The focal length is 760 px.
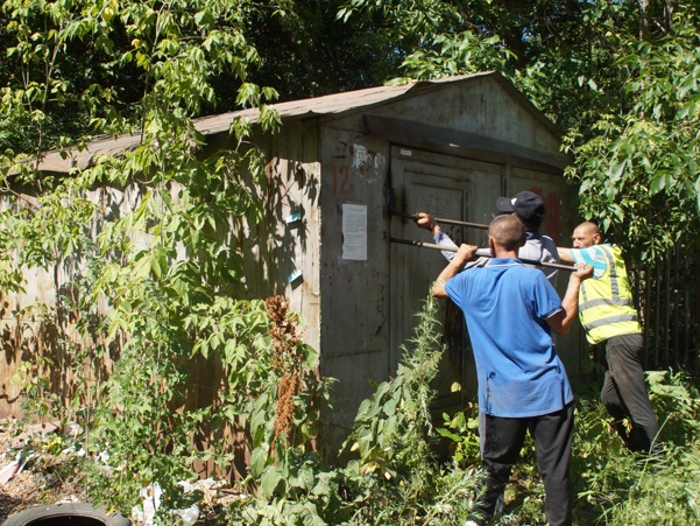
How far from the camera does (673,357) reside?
7.82m

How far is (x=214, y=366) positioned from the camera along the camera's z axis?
514 cm

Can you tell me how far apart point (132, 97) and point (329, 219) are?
8.05m

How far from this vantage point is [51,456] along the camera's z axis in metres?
5.58

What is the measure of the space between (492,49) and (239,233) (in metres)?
4.15

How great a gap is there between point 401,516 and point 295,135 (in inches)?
93.8

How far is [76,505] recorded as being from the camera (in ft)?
13.3

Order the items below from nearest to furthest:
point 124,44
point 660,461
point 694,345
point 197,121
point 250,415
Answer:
point 250,415 < point 660,461 < point 197,121 < point 694,345 < point 124,44

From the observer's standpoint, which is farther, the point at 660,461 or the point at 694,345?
the point at 694,345

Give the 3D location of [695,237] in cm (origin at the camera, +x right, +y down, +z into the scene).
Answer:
(294, -22, 666)

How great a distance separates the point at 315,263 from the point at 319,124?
34.0 inches

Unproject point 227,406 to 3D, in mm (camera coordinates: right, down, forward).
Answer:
(-745, 871, 4608)

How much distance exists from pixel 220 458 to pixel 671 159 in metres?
3.58

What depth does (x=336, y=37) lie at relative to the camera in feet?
41.2

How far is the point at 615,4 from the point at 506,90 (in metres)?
2.55

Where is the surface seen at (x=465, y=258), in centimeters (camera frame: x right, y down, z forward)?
(68, -3, 455)

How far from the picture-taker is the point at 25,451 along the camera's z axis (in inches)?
217

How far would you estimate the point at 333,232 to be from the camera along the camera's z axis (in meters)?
4.84

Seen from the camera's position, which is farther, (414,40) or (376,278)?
(414,40)

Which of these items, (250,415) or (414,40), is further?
(414,40)

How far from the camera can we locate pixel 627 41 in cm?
744

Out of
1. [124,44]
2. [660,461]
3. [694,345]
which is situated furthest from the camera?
[124,44]

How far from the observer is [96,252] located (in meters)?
5.58
